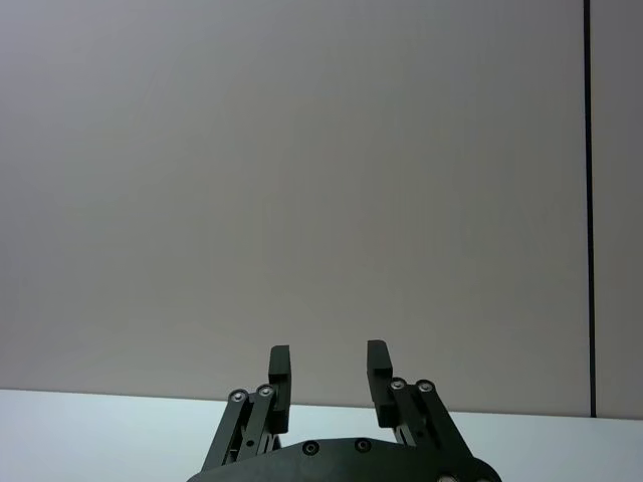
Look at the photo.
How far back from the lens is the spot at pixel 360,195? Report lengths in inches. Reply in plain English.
The depth of the spot at pixel 360,195 is 15.0 inches.
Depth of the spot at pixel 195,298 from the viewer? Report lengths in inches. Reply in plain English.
The camera is separated from the spot at pixel 195,298 by 19.2 inches.
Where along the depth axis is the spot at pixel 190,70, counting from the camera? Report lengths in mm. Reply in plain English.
The camera sees the spot at pixel 190,70 at a depth of 401 millimetres.
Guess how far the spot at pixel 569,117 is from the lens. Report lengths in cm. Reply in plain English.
Looking through the camera, the spot at pixel 569,117 is about 30.8 centimetres away.
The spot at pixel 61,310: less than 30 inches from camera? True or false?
true
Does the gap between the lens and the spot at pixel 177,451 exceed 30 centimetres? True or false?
true
